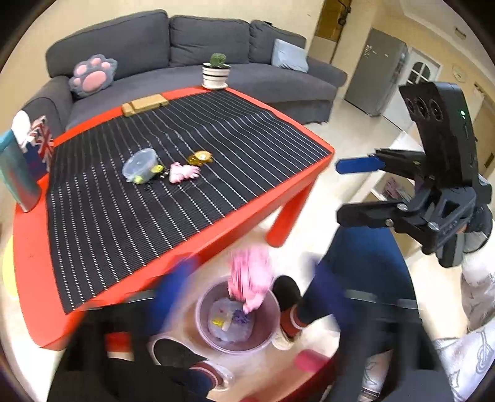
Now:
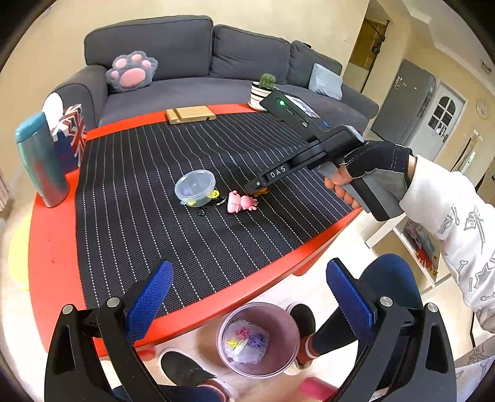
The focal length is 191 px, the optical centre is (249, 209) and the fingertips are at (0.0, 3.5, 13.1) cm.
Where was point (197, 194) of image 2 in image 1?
[139, 170]
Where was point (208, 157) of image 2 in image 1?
[156, 138]
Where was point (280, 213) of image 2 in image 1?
[224, 177]
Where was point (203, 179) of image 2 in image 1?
[146, 157]
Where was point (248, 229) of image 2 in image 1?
[190, 195]
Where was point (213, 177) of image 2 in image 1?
[154, 153]
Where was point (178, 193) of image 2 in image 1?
[125, 173]
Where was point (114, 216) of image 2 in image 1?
[76, 206]
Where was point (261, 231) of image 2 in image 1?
[204, 196]
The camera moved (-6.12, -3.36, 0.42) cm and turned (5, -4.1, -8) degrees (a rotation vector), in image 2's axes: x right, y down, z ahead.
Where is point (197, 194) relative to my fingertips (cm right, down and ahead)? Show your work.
Same point in image 1: (139, 170)
Lens distortion: too large to triangulate
Estimated depth ≈ 24.9 cm
Right of the camera ≈ -7.0 cm
Down from the camera ≈ -2.0 cm
From the fingertips = (right, down, depth) - fingertips = (-7.0, -2.0, 24.9) - (0.0, 3.5, 13.1) = (-7.0, -5.5, 11.8) cm
If I closed now, would that point be between the fingertips? no
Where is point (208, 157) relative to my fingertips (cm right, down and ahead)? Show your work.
Same point in image 1: (156, 138)
Lens distortion: too large to triangulate
Estimated depth ≈ 33.8 cm
Right of the camera ≈ -7.5 cm
Down from the camera ≈ -9.6 cm
From the fingertips = (right, down, depth) - fingertips = (-7.5, -9.6, 33.8) - (0.0, 3.5, 13.1) = (-7.5, -13.1, 20.7) cm
If I closed now, would that point be between the fingertips? no
